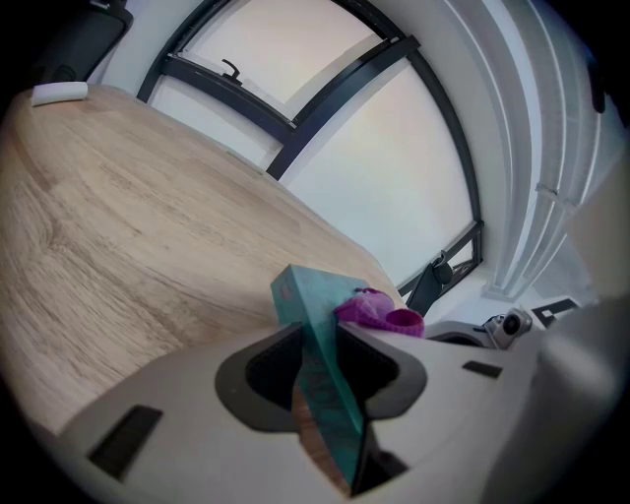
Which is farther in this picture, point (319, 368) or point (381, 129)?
point (381, 129)

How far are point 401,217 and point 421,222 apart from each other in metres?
0.232

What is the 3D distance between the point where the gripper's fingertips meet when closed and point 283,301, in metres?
0.038

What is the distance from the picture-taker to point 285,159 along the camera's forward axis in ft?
1.979

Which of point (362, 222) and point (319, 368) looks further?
point (362, 222)

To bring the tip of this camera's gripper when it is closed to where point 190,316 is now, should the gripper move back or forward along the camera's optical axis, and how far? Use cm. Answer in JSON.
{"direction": "back", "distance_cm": 3.5}

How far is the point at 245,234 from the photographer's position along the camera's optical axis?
16.9cm

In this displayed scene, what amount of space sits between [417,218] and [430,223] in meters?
0.181

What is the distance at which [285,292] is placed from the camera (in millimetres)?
121

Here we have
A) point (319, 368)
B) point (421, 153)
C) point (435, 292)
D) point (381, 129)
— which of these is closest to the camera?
point (319, 368)

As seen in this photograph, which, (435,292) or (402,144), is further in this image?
(435,292)

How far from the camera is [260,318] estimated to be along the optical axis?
11.3 cm

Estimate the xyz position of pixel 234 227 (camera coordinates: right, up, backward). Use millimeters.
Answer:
(-96, 28, -162)

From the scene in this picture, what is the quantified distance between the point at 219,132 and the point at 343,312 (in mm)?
889

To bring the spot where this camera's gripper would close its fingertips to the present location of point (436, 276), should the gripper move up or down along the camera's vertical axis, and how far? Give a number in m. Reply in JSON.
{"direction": "down", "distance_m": 0.118}

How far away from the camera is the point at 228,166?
261 mm

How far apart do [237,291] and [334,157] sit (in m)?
0.806

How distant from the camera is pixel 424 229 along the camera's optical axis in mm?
1065

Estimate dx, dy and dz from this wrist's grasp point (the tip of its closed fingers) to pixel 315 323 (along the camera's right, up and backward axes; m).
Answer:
(-0.008, -0.004, -0.001)

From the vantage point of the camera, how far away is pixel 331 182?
2.563 feet

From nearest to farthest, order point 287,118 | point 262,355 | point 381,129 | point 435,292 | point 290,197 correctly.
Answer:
point 262,355 → point 290,197 → point 287,118 → point 381,129 → point 435,292

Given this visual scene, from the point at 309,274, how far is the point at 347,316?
0.167 feet

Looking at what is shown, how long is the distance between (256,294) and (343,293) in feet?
0.277

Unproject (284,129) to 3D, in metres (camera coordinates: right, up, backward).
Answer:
(-0.138, 0.543, -0.546)

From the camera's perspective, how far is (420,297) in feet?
2.681

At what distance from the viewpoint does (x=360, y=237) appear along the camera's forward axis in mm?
1034

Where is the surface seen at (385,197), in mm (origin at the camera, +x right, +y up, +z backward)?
(443, 343, -866)
